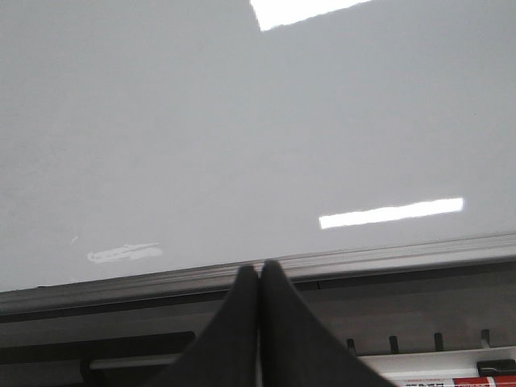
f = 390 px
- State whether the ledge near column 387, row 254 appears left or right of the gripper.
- Right
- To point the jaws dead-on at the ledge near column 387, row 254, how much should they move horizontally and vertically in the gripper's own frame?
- 9.7 centimetres right and 8.4 centimetres down
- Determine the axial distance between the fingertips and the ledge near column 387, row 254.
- 16.2 centimetres
